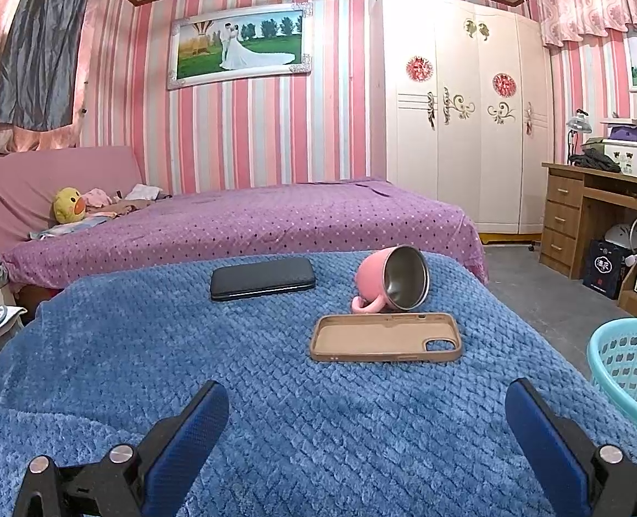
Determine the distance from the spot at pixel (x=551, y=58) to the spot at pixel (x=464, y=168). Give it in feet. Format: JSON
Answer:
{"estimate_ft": 5.0}
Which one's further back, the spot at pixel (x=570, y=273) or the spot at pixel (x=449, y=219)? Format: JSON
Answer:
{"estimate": "spot at pixel (x=570, y=273)"}
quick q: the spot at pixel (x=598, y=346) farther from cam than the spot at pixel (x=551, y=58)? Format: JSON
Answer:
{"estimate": false}
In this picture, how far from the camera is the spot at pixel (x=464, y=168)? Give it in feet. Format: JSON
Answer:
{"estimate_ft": 8.0}
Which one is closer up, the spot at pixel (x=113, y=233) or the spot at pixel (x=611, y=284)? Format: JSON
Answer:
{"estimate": "spot at pixel (x=113, y=233)"}
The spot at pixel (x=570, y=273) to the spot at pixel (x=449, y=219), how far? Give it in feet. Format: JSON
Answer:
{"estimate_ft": 4.4}
